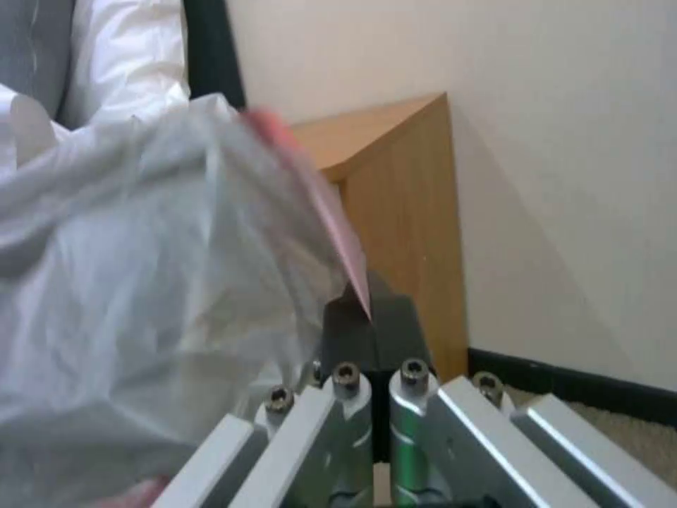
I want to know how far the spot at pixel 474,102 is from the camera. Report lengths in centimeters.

55.5 centimeters

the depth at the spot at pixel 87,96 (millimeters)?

662 millimeters

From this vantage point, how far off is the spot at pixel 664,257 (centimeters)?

48.2 centimeters

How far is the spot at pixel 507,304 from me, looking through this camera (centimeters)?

63.5 centimeters

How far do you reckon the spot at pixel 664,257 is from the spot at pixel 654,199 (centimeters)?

6.9 centimeters

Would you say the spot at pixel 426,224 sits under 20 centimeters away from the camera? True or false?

false

